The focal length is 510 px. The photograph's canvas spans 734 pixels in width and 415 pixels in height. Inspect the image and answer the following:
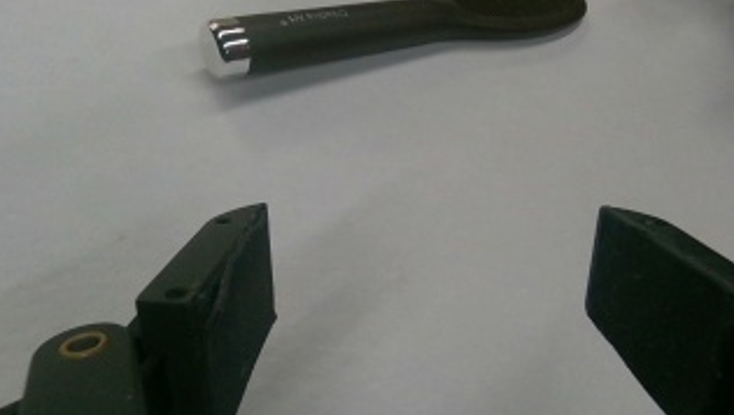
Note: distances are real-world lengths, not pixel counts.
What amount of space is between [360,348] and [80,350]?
0.301ft

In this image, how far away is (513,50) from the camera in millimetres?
246

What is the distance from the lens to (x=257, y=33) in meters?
0.171

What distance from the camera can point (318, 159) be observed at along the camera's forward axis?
179mm

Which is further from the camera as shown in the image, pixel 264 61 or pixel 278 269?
pixel 264 61

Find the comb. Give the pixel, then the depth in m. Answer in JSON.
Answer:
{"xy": [399, 17], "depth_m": 0.209}

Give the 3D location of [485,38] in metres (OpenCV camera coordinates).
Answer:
(0.056, -0.079, 0.238)

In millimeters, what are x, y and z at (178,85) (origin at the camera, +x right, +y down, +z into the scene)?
(-65, -42, 178)

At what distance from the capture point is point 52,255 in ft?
0.450

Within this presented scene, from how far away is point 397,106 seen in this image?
203mm

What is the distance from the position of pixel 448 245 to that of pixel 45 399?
13.7 cm

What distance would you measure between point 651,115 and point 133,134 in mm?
239

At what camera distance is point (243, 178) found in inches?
6.56

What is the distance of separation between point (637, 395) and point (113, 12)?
22.8 cm

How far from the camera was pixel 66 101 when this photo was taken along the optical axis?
0.162m

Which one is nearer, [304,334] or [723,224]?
[304,334]

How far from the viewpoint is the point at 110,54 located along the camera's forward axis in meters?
0.175

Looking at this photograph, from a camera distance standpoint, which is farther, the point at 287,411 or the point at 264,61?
the point at 264,61
